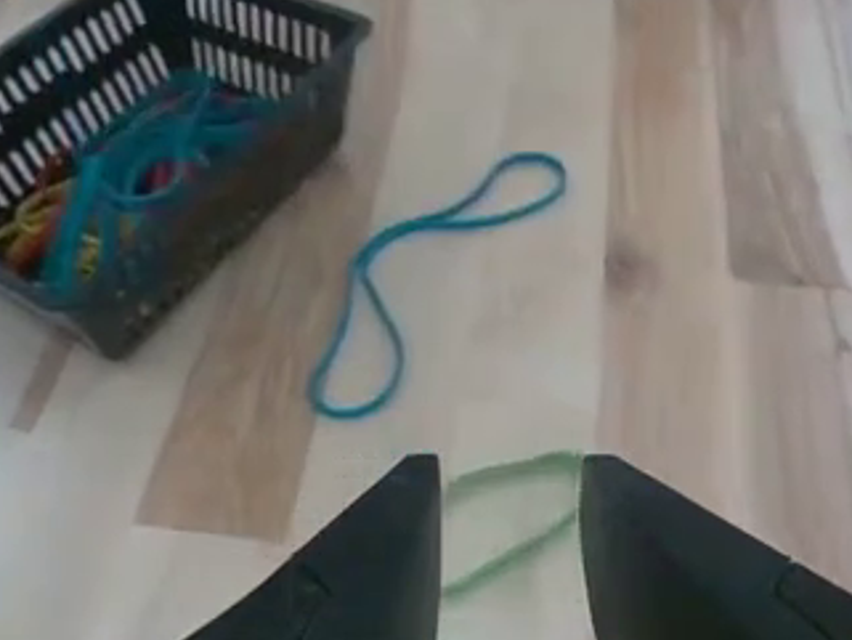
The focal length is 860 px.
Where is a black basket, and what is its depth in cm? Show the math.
Position in the image: (171, 17)
Edge pixels: (30, 30), (237, 241)
Size in pixels = √((237 − 30)² + (241 − 30)²) = 296 px
Real size ≈ 11.1 cm
Depth = focal length × real size ÷ size in pixels = 860 × 11.1 ÷ 296 = 32.2 cm
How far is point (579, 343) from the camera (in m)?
0.285
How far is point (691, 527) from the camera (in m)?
0.083
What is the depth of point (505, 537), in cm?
24.5
